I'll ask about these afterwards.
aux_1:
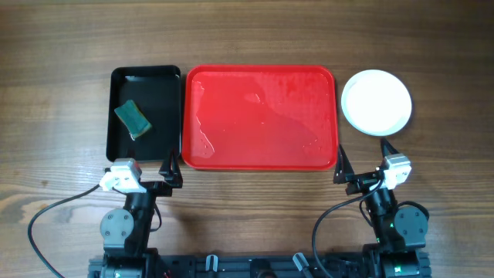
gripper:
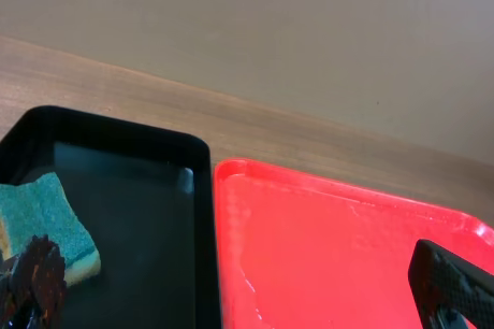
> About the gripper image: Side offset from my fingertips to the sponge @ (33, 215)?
The side-to-side move that centers the gripper on the sponge @ (33, 215) is 5.9 inches to the left.
